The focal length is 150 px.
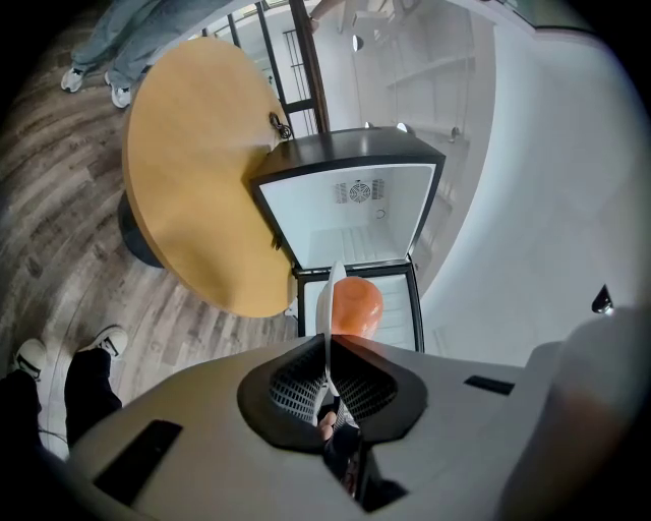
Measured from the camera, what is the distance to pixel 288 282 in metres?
0.588

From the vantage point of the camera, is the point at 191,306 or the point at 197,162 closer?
the point at 197,162

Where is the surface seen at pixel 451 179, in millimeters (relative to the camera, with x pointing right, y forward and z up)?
(2428, 2304, 1570)

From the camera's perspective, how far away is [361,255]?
2.039 ft

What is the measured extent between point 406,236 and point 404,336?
1.192 feet

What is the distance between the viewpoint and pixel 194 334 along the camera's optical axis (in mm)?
753

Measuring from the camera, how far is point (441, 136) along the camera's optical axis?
2085 mm

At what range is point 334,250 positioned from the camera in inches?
25.98

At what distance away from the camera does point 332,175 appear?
1.726ft

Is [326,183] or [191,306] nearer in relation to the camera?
[326,183]

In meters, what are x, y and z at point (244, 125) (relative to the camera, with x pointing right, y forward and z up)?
(-0.229, 0.318, 0.378)

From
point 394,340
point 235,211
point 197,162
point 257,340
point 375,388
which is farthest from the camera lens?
point 257,340

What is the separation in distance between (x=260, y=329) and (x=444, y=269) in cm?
241.2

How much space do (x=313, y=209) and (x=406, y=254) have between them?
1.411 ft

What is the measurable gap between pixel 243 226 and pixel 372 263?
0.474m

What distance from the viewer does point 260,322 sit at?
1.569 meters

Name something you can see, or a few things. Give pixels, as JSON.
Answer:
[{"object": "carrot", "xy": [356, 305]}, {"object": "plate", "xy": [328, 305]}]

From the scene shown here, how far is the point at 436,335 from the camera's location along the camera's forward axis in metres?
3.456
